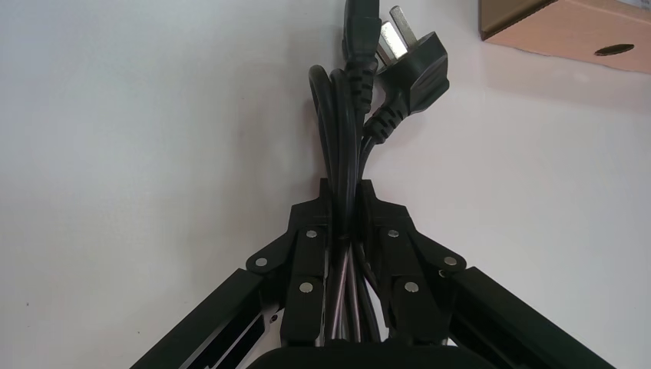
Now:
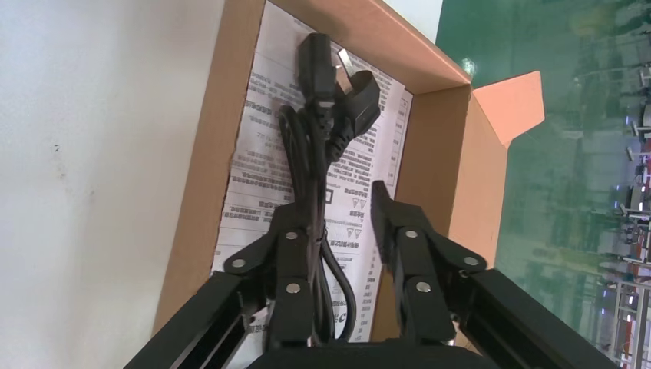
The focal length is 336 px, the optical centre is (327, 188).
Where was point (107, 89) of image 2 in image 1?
out of view
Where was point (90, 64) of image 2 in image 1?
out of view
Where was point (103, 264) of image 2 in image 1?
out of view
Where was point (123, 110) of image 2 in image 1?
out of view
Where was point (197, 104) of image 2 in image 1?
out of view
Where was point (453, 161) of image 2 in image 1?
out of view
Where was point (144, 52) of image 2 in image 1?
out of view
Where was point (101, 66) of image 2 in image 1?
out of view
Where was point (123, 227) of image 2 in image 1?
out of view
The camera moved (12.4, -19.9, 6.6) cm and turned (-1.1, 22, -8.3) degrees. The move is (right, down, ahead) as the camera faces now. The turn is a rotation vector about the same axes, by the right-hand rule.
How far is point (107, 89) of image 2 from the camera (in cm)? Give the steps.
In image 1: out of view, so can't triangulate
Estimated depth ≈ 14.5 cm
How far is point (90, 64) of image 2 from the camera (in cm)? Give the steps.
In image 1: out of view, so can't triangulate
Estimated depth ≈ 14.1 cm
